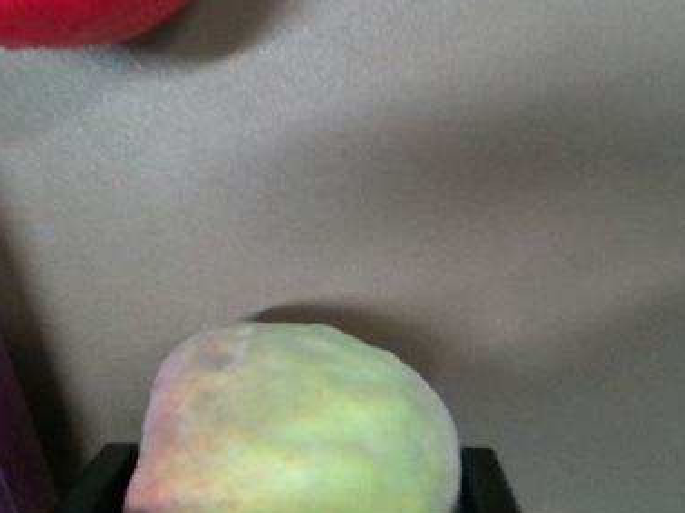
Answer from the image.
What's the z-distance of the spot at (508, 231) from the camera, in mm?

About 161 mm from the camera.

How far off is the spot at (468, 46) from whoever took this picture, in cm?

It's about 15 cm away.

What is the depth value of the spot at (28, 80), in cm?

About 17 cm from the camera.

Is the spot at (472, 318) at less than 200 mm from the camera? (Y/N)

Y

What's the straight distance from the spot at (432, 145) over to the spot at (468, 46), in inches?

About 1 in, straight-line.

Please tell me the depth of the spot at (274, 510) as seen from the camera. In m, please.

Its depth is about 0.12 m.

